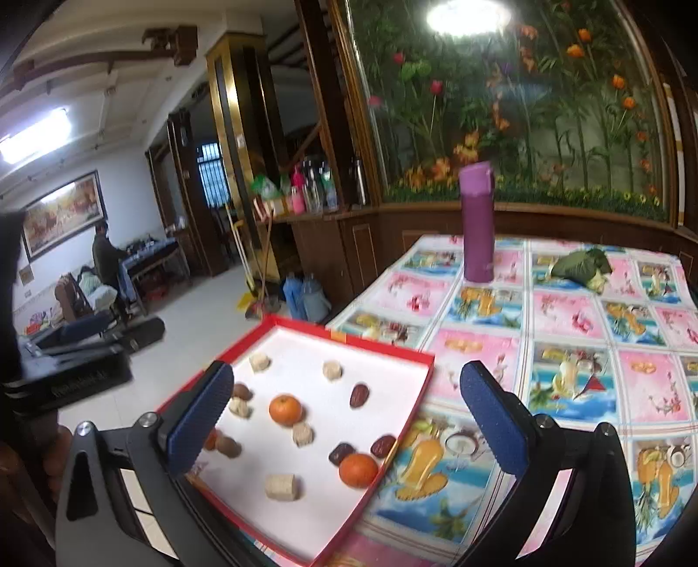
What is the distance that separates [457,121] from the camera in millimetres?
1089

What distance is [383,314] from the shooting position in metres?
0.441

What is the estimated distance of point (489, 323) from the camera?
36.2 cm

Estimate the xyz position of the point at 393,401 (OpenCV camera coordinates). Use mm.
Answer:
(53, 125, 273)

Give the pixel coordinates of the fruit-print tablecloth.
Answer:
[589,349]

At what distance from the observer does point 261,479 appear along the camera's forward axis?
7.83 inches

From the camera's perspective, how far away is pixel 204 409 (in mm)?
78

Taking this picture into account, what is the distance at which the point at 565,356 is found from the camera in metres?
0.254

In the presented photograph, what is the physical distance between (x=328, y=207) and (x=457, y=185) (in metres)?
0.863

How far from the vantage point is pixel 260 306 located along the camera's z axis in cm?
211.0

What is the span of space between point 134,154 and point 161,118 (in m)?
1.234

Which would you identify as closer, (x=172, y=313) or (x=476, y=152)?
(x=476, y=152)

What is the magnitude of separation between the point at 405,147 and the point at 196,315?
241.2cm

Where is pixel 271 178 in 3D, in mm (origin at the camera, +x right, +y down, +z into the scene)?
(-621, -909, 2048)

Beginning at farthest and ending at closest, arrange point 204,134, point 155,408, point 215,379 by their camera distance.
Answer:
point 204,134 → point 155,408 → point 215,379

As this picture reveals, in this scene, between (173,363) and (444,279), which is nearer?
(444,279)

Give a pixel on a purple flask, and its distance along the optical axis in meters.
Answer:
(478, 223), 0.426 meters

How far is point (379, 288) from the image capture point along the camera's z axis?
1.688 feet

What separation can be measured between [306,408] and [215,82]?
266.3 centimetres
